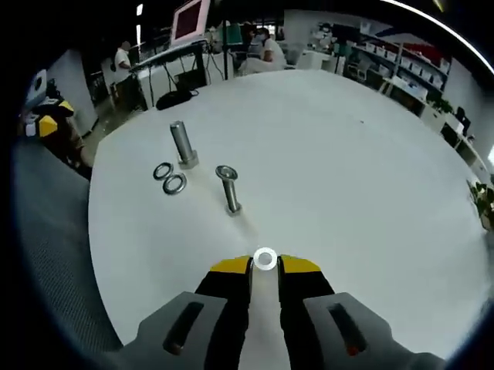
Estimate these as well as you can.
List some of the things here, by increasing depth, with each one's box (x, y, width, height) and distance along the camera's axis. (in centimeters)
metal bolt: [215, 165, 27, 49], 13.5 cm
metal washer: [163, 173, 24, 22], 21.3 cm
metal bolt: [170, 121, 28, 48], 21.4 cm

